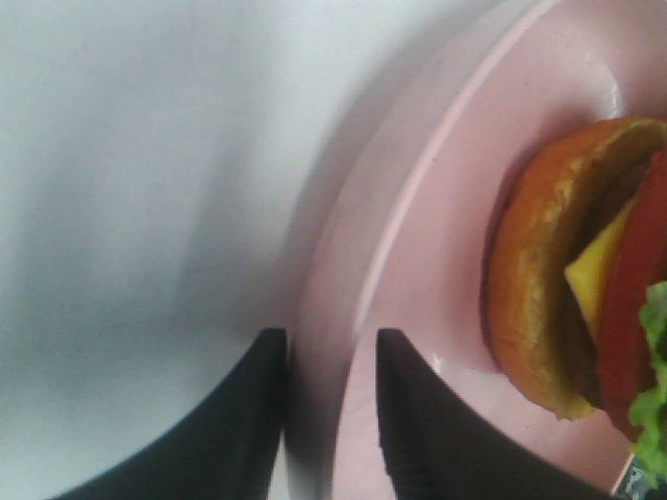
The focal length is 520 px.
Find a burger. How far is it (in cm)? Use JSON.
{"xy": [577, 273], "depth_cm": 13.9}
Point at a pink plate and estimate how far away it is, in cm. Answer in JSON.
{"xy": [399, 263], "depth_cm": 14.3}
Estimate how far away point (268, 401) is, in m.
0.084
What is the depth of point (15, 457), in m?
0.103
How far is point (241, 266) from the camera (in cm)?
12.4
